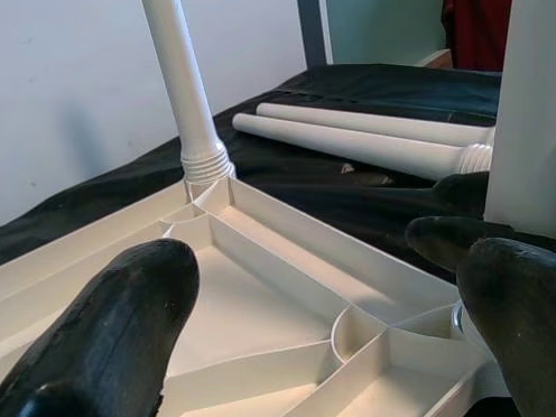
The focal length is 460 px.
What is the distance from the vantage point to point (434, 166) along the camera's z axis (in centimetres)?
41.0

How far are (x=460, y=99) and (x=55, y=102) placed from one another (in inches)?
20.72

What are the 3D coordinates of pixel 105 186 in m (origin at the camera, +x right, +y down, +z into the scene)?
(-0.195, -0.024, 0.521)

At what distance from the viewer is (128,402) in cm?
7.0

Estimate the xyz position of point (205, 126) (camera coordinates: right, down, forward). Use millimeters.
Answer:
(-63, -72, 404)

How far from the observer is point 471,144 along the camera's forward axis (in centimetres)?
42.1

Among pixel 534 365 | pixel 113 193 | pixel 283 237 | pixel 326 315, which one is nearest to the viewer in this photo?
pixel 534 365

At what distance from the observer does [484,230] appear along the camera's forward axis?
18.9 centimetres

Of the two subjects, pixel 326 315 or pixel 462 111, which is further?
pixel 462 111

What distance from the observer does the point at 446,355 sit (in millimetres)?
225

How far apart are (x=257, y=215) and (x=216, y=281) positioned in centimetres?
8.0

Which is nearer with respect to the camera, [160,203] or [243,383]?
[243,383]

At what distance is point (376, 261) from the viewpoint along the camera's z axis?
0.29 m

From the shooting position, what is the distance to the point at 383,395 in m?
0.23

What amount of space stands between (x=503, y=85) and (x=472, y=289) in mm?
120

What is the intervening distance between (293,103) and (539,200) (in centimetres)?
54.0

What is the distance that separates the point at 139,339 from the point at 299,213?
278mm

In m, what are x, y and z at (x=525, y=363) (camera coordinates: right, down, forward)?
(0.044, 0.027, 0.078)

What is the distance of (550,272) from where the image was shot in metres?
0.07

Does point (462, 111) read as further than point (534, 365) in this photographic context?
Yes

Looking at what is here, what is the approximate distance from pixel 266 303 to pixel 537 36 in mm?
214

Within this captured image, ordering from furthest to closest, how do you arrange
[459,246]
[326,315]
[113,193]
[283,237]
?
[113,193]
[283,237]
[326,315]
[459,246]

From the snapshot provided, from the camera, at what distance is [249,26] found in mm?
832
